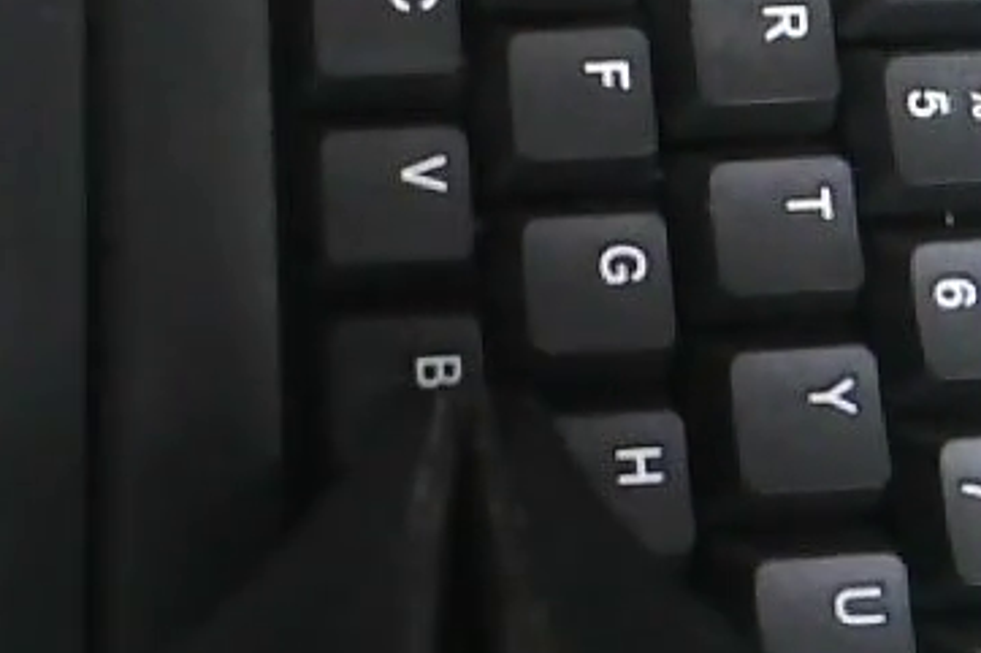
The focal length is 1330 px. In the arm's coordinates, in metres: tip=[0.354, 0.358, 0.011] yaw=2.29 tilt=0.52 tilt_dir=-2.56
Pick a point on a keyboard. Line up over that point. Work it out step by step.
Keyboard: pixel (703, 20)
Going straight down, the gripper lands at: (459, 555)
Gap right in the picture: about 0.025 m
Gap up in the picture: about 0.053 m
Picture right, in the arm's axes = (cos(yaw), sin(yaw)) = (cos(2.29), sin(2.29)) = (-0.659, 0.752)
Picture up, in the arm's axes = (-sin(yaw), cos(yaw)) = (-0.752, -0.659)
Move = gap right * picture right + gap up * picture up = 0.025 * (-0.659, 0.752) + 0.053 * (-0.752, -0.659) = (-0.056, -0.016) m
Goal = tip + move = (0.354, 0.358) + (-0.056, -0.016) = (0.298, 0.342) m
Length of the move = sqrt((-0.056)^2 + (-0.016)^2) = 0.058 m
Lined up before the move (within 0.02 m)? 0.058 >= 0.02, so no
